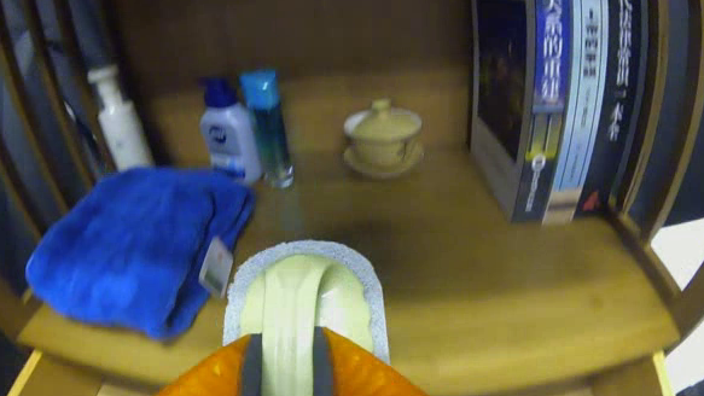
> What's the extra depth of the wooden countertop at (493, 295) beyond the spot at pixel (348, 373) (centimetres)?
19.0 centimetres
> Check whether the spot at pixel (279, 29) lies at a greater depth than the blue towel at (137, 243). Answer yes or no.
yes
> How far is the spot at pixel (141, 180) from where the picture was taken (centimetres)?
35.9 centimetres
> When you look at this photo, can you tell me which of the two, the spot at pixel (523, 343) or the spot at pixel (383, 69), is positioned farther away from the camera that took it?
the spot at pixel (383, 69)
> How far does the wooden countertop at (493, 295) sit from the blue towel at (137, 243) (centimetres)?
28.6 centimetres
